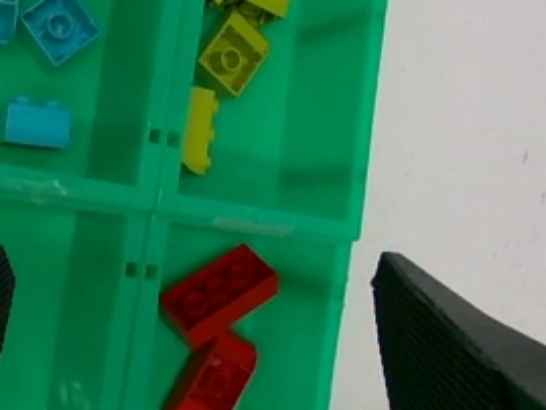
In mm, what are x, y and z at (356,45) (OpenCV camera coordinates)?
(46, -89, 444)

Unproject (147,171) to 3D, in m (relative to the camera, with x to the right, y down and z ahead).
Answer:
(-0.059, -0.016, 0.367)

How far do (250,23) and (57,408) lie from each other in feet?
0.805

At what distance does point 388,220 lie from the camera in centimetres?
55.0

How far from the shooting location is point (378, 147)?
1.776 feet

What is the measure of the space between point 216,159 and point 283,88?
2.53 inches

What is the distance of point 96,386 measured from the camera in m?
0.375

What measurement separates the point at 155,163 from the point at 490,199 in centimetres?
31.3

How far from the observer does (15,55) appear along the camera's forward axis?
0.408 m

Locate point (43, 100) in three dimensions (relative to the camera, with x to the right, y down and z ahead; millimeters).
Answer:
(-123, -56, 417)

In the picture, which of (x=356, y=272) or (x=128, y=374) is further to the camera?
(x=356, y=272)

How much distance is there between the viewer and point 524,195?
615mm

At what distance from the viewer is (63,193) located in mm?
345

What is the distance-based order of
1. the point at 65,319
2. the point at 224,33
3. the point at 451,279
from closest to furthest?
the point at 65,319 < the point at 224,33 < the point at 451,279

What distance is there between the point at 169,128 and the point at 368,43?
5.13 inches

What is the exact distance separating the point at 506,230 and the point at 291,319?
22.5 cm

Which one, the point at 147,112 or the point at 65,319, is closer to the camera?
the point at 147,112

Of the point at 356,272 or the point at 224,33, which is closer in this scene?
the point at 224,33

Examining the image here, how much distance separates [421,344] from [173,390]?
14.25 inches

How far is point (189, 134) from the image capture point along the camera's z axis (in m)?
0.426

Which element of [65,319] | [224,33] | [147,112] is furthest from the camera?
[224,33]

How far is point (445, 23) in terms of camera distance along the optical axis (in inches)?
22.27

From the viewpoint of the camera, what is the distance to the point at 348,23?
1.485ft
